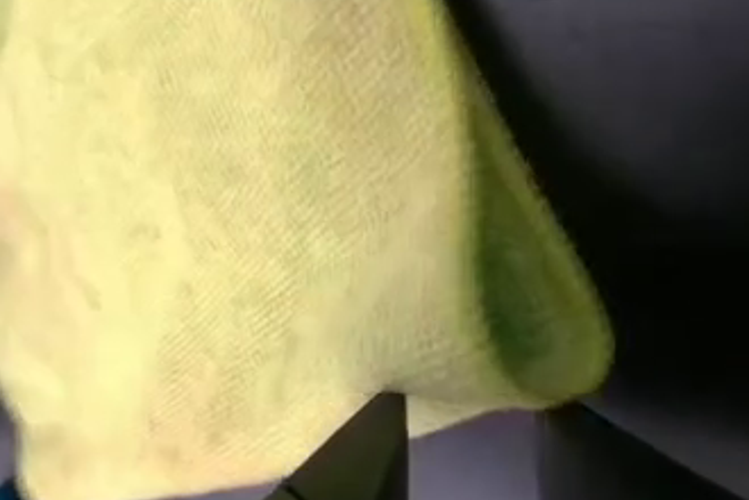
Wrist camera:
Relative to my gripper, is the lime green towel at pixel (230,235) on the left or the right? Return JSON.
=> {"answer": "left"}
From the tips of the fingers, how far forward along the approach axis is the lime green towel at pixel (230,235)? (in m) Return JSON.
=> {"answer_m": 0.044}
